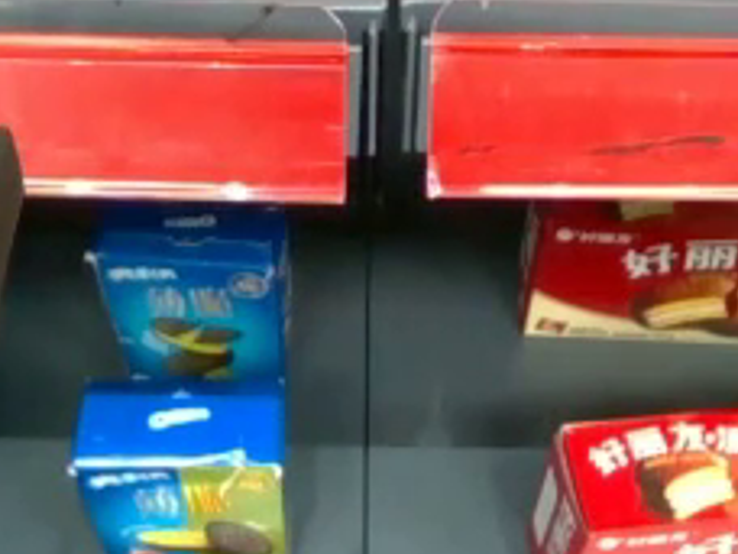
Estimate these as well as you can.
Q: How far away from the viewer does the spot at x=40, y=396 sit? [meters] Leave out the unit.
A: 0.605
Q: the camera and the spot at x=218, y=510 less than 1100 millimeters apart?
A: yes
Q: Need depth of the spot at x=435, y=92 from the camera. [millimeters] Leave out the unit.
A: 246
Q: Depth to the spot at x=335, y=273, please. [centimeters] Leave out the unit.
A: 65.9
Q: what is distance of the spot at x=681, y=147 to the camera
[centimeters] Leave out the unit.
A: 25.5
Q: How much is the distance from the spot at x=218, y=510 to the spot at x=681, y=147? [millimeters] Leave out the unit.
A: 314
